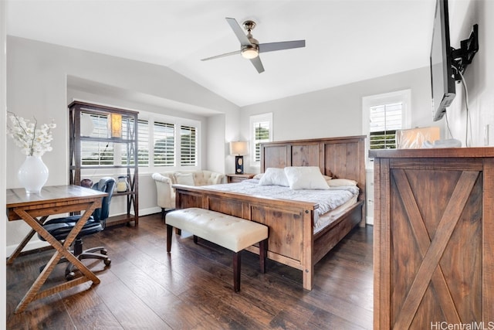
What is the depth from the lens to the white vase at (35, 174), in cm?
203.9
